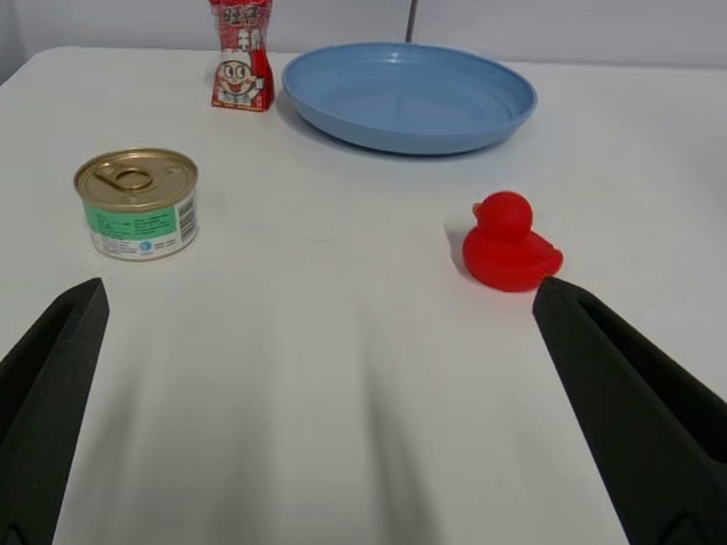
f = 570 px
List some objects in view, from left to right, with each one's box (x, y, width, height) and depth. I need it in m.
1. tin can: [74, 148, 124, 113]; 0.286 m
2. blue plate: [283, 43, 254, 112]; 0.487 m
3. red rubber duck: [462, 191, 101, 100]; 0.290 m

